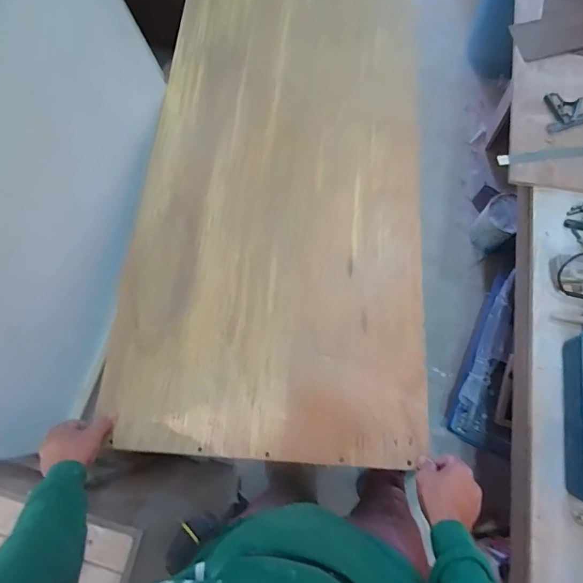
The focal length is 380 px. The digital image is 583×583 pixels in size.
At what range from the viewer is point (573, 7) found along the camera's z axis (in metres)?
1.11

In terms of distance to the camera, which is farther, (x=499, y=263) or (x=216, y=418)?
(x=499, y=263)

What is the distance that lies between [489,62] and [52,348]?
1944mm

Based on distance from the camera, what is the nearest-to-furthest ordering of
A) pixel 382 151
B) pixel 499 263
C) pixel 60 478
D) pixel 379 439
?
pixel 60 478 → pixel 379 439 → pixel 382 151 → pixel 499 263

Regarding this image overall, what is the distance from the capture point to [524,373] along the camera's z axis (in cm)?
87.2

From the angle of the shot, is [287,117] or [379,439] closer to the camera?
[379,439]

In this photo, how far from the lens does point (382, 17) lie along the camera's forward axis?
2.980 ft

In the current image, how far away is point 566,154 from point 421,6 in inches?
62.27

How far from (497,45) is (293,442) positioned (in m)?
1.81

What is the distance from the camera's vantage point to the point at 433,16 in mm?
1954

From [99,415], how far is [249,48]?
898 mm

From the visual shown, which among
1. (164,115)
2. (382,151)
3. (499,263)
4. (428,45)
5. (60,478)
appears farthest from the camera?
(428,45)

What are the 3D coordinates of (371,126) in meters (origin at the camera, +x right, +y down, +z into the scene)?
(0.183, -0.375, 0.825)

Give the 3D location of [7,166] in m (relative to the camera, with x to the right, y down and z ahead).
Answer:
(-0.421, -0.188, 0.575)

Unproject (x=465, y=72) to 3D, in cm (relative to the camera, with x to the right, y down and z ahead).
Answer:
(84.9, -106.9, 173.9)

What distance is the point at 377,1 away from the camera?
36.34 inches

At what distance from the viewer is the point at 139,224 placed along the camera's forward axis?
811 mm

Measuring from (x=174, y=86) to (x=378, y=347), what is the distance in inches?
31.09

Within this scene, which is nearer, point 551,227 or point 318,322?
point 318,322

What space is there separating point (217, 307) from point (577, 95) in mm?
1138

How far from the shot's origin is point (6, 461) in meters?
0.74

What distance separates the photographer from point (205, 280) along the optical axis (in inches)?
30.12

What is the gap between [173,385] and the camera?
0.72 metres
